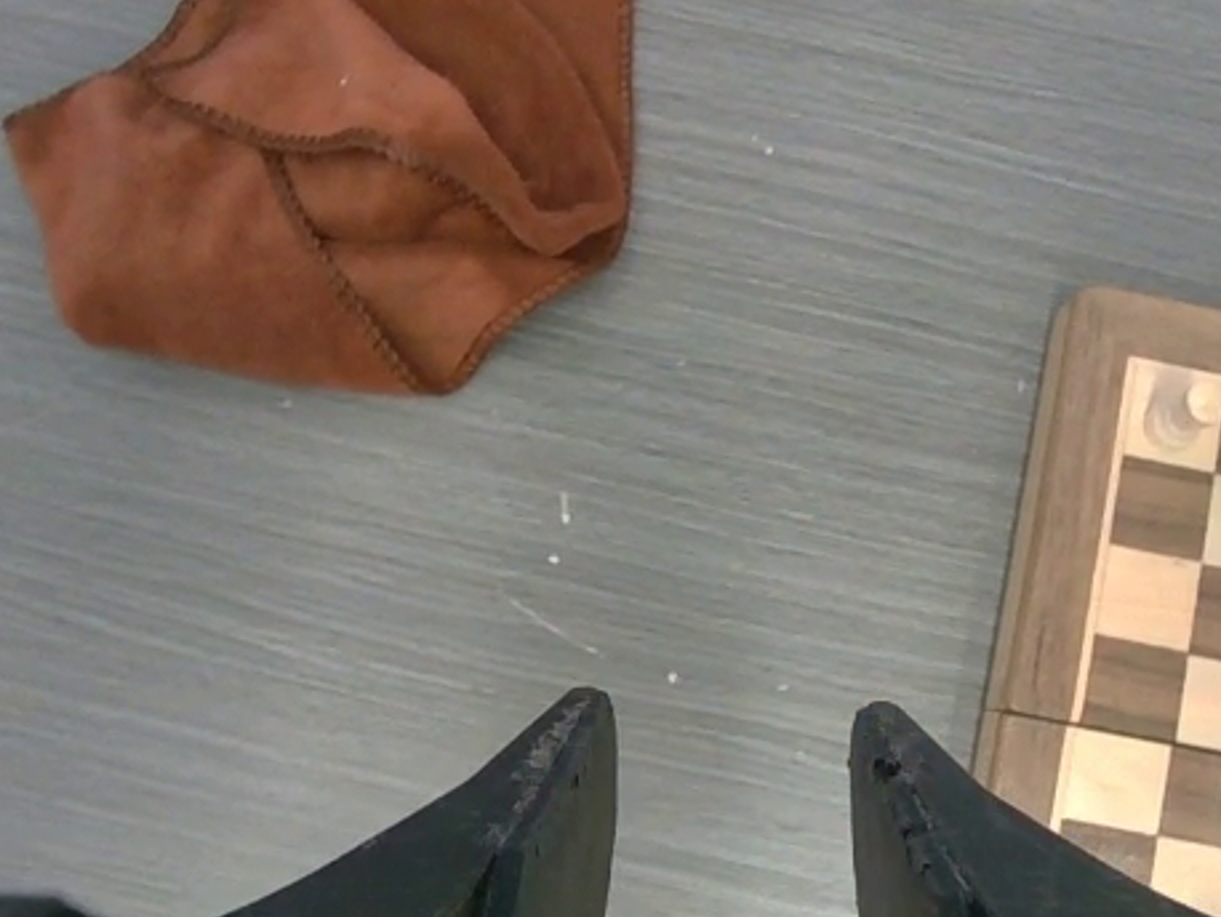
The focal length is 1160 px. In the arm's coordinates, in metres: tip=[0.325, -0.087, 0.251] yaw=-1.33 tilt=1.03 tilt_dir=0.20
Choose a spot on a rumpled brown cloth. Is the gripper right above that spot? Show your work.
Rumpled brown cloth: pixel (350, 171)
Going straight down, the gripper lands at: (694, 757)
Gap right in the image: about -0.106 m
Gap up in the image: about 0.175 m
Image right, in the arm's axes = (cos(yaw), sin(yaw)) = (cos(-1.33), sin(-1.33)) = (0.238, -0.971)
Image up, in the arm's axes = (-sin(yaw), cos(yaw)) = (0.971, 0.238)
Move = gap right * image right + gap up * image up = -0.106 * (0.238, -0.971) + 0.175 * (0.971, 0.238) = (0.145, 0.145) m
Target = tip + move = (0.325, -0.087) + (0.145, 0.145) = (0.470, 0.058) m
Length of the move = sqrt(0.145^2 + 0.145^2) = 0.205 m
Lined up (within 0.02 m)? 0.205 >= 0.02, so no
